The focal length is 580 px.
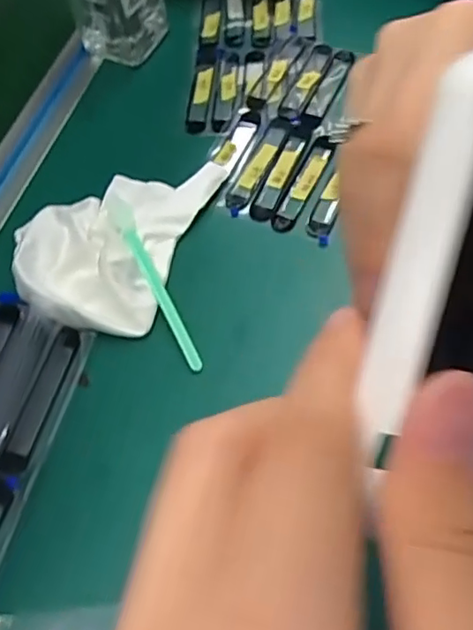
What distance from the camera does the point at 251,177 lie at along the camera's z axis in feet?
1.220

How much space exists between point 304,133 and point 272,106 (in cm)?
3.3

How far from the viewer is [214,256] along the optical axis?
351 mm

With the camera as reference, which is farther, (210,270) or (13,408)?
(210,270)

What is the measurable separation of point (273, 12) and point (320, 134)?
13.7 cm

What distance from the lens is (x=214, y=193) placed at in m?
0.368

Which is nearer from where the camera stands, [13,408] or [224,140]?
[13,408]

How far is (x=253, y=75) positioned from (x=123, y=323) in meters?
0.217

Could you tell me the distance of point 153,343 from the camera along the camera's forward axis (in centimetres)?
32.8

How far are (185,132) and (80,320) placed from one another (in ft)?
0.525

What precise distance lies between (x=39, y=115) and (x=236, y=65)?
0.175 meters

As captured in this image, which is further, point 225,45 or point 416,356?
point 225,45

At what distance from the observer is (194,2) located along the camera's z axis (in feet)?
1.482

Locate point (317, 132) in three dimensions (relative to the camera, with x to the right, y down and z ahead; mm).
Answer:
(55, -123, 382)

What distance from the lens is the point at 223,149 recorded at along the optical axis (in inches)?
15.11

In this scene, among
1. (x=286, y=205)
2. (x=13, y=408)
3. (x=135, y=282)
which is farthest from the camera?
(x=286, y=205)

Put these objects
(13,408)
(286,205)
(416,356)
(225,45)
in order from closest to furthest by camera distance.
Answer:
(416,356) → (13,408) → (286,205) → (225,45)

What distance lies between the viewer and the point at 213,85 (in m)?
0.413

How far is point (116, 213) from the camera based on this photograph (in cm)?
35.8

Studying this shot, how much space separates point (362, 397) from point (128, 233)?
26.6 centimetres

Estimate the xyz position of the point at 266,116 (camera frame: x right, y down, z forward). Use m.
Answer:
(0.021, -0.139, 0.396)

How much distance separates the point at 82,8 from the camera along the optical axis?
1.350 ft

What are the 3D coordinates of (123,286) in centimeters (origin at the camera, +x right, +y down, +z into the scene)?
(-6.4, -1.7, 32.5)
